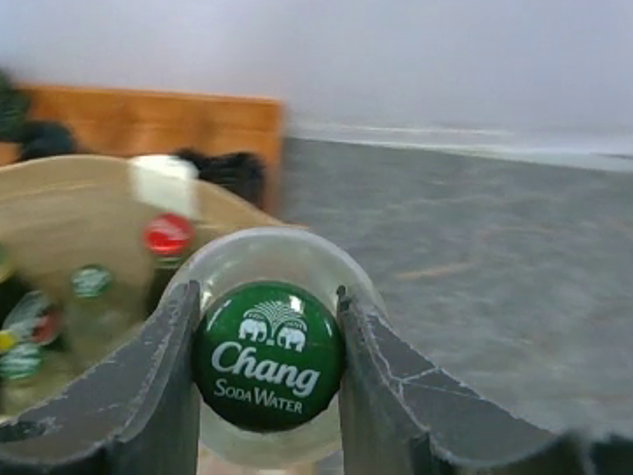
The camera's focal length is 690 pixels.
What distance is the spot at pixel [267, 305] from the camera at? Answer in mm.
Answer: Roughly 122 mm
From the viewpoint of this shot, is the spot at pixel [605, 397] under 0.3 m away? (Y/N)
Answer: N
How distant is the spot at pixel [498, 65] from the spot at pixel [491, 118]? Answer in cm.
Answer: Roughly 7.3 cm
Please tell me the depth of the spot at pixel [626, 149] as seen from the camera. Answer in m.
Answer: Roughly 0.766 m
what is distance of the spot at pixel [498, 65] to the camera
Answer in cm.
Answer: Roughly 69.1 cm
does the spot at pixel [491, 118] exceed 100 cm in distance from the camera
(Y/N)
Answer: N
